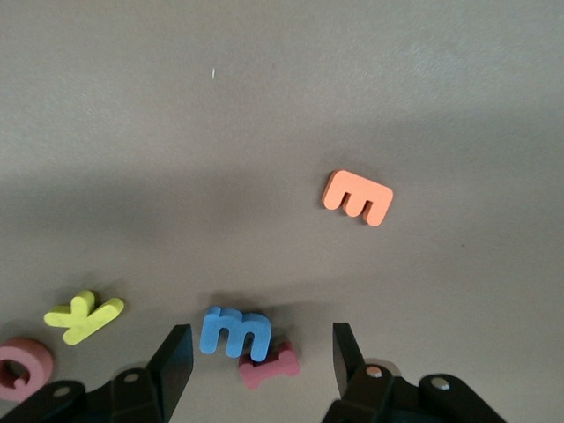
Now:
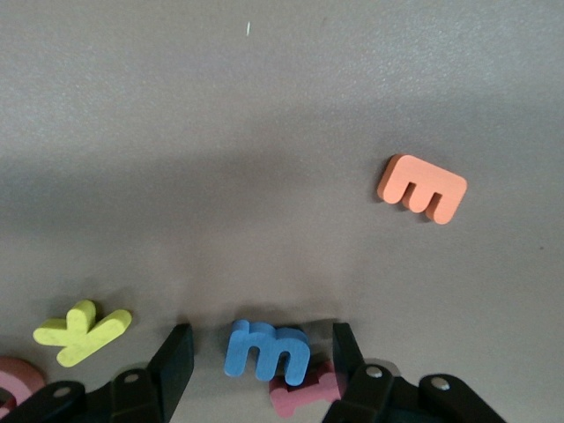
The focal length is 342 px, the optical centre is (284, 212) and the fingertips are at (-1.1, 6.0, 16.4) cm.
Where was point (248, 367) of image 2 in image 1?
[220, 345]
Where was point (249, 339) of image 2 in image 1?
[219, 321]
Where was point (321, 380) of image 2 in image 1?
[280, 356]
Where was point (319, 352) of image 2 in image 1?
[281, 334]
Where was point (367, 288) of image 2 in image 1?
[318, 280]
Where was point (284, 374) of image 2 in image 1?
[249, 351]
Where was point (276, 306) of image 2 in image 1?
[241, 294]
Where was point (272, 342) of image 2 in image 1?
[239, 324]
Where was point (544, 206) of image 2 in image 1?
[462, 211]
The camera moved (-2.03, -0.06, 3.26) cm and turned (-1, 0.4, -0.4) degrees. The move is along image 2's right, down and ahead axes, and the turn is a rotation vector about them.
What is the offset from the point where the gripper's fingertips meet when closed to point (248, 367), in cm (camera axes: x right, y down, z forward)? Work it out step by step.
Same point in image 1: (220, 345)
Lens distortion: small
With the camera's turn undone = (220, 345) rotated by (1, -0.4, 0.4) degrees = (217, 338)
Shift in x = 217 − 248 = -31 px
Pixels from centre = 217 − 284 = -67 px
Depth = (focal length × move right − pixels from centre × move ahead) / shift = (342 × (-2.03) − (-67) × 3.26) / (-31) = (-694.26 − (-218.42)) / (-31) = -475.84 / (-31) = 15.3 cm
Right of the camera = (x − centre x) × depth / focal length = (248 − 284) × 15.3 / 342 = -1.6 cm
Down from the camera = (y − centre y) × depth / focal length = (367 − 212) × 15.3 / 342 = 6.9 cm
Offset = (right, down, depth) − fingertips = (-1.6, 6.9, 15.3) − (-1.1, 6.0, 16.4) = (-0.5, 0.9, -1.1) cm
If I closed now, would that point be between the fingertips? yes
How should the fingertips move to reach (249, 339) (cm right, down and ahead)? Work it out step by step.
Same point in image 1: (219, 321)
Lens distortion: small
With the camera's turn undone = (219, 321) rotated by (1, -0.4, 0.4) degrees = (216, 314)
Shift in x = 216 − 249 = -33 px
Pixels from centre = 216 − 284 = -68 px
Depth = (focal length × move right − pixels from centre × move ahead) / shift = (342 × (-2.03) − (-68) × 3.26) / (-33) = (-694.26 − (-221.68)) / (-33) = -472.58 / (-33) = 14.3 cm
Right of the camera = (x − centre x) × depth / focal length = (249 − 284) × 14.3 / 342 = -1.5 cm
Down from the camera = (y − centre y) × depth / focal length = (339 − 212) × 14.3 / 342 = 5.3 cm
Offset = (right, down, depth) − fingertips = (-1.5, 5.3, 14.3) − (-1.1, 6.0, 16.4) = (-0.4, -0.7, -2.1) cm
If I closed now, would that point be between the fingertips? yes
